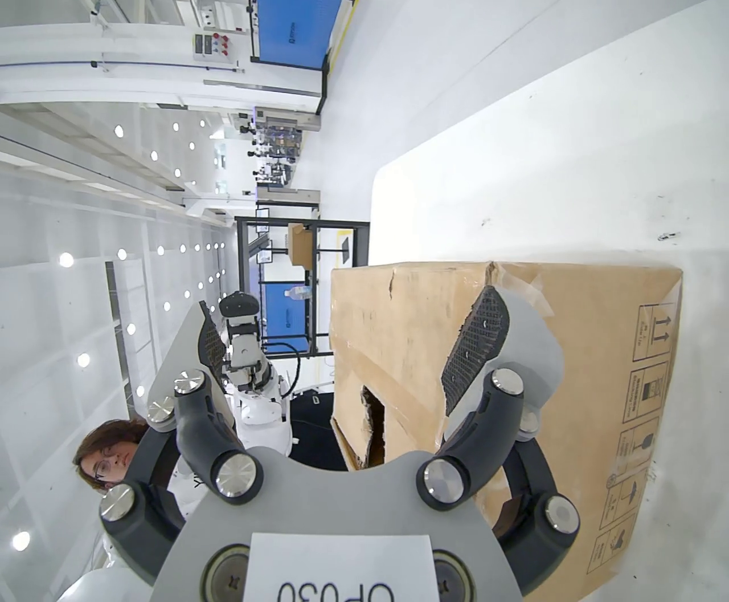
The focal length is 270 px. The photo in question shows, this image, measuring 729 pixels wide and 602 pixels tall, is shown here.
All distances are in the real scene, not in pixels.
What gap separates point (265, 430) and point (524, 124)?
24.51 inches

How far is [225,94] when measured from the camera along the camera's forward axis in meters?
3.752

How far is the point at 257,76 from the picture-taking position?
378.2cm

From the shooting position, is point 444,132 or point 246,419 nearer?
point 444,132

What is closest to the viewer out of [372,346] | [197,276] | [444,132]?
[372,346]

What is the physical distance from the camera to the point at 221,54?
347.2cm

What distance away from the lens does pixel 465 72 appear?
122.5 centimetres

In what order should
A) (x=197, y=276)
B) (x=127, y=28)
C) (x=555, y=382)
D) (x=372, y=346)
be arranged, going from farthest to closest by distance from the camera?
(x=197, y=276), (x=127, y=28), (x=372, y=346), (x=555, y=382)

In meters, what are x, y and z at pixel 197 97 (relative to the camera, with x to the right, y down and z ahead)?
(-2.106, -2.743, 3.646)

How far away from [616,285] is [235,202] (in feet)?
21.393

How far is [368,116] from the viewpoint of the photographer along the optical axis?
97.92 inches

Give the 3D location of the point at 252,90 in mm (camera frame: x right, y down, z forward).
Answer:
(-1392, -2937, 3811)

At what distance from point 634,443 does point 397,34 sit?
8.448 ft

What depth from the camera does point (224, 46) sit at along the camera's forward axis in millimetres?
3445

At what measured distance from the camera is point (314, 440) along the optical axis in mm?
965

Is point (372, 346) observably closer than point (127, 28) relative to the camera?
Yes

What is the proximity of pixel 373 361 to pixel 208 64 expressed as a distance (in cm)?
487.8

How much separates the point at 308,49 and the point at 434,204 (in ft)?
14.999

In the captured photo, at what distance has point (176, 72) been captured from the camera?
3.329m

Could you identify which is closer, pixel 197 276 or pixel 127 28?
pixel 127 28

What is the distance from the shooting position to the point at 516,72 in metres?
0.952

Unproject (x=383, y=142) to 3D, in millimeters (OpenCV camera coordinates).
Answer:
(273, -1246, 2198)

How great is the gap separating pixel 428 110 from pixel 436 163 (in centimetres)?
150.9
